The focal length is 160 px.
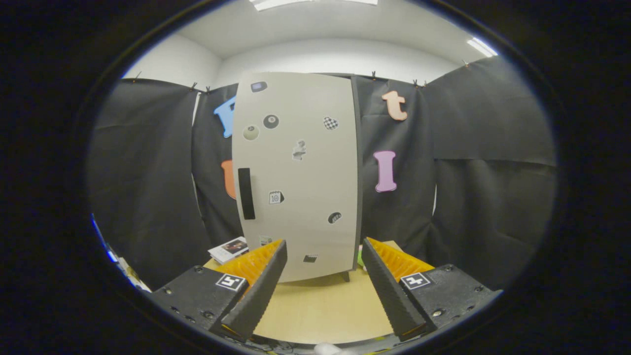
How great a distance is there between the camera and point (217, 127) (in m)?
0.969

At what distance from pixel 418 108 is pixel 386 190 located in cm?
80.2

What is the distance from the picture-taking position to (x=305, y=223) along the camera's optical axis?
42.6cm

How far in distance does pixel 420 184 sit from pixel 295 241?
103.3 centimetres

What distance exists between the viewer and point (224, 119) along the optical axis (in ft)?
3.123

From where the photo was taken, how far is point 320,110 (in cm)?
39.3

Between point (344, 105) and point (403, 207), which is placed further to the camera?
point (403, 207)

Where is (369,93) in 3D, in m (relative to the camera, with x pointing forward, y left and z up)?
(0.990, -0.371, 0.773)

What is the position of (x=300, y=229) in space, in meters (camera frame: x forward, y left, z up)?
(0.425, 0.053, -0.141)

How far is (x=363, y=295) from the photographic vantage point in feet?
1.558

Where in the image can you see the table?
(320, 305)

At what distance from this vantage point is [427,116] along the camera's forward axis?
957mm

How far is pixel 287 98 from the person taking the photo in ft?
1.187

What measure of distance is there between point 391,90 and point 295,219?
1.244 m

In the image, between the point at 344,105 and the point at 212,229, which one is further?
the point at 212,229

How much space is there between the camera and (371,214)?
1.085 meters

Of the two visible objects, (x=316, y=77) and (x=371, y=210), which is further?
(x=371, y=210)

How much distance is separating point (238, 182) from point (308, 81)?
368 millimetres
